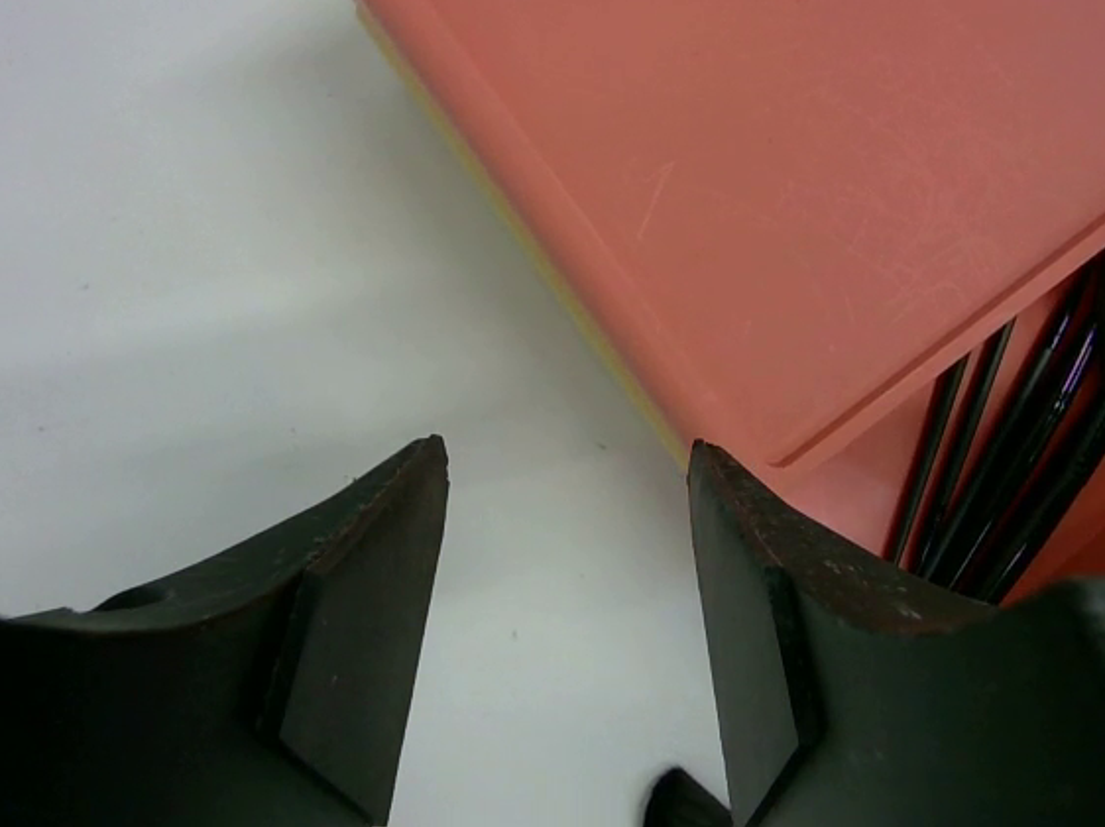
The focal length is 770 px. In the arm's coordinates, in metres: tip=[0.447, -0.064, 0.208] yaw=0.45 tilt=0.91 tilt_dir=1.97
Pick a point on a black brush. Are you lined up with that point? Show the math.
Black brush: pixel (665, 802)
Spot straight below the gripper: (558, 419)
Offset right in the picture ≈ 0.046 m
Offset up in the picture ≈ -0.174 m
Picture right, in the arm's axes = (cos(yaw), sin(yaw)) = (cos(0.45), sin(0.45)) = (0.900, 0.435)
Picture up, in the arm's axes = (-sin(yaw), cos(yaw)) = (-0.435, 0.900)
Move = offset right × picture right + offset up × picture up = 0.046 × (0.900, 0.435) + (-0.174) × (-0.435, 0.900) = (0.117, -0.137) m
Goal = tip + move = (0.447, -0.064) + (0.117, -0.137) = (0.564, -0.201) m
Distance to move = √(0.117² + (-0.137)²) = 0.180 m
Lined up (within 0.02 m)? 0.180 ≥ 0.02, so no
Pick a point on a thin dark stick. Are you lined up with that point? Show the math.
Thin dark stick: pixel (923, 446)
Spot straight below the gripper: (558, 419)
Offset right in the picture ≈ 0.131 m
Offset up in the picture ≈ -0.009 m
Picture right, in the arm's axes = (cos(yaw), sin(yaw)) = (cos(0.45), sin(0.45)) = (0.900, 0.435)
Picture up, in the arm's axes = (-sin(yaw), cos(yaw)) = (-0.435, 0.900)
Move = offset right × picture right + offset up × picture up = 0.131 × (0.900, 0.435) + (-0.009) × (-0.435, 0.900) = (0.122, 0.049) m
Goal = tip + move = (0.447, -0.064) + (0.122, 0.049) = (0.569, -0.015) m
Distance to move = √(0.122² + 0.049²) = 0.131 m
Lined up (within 0.02 m)? 0.131 ≥ 0.02, so no
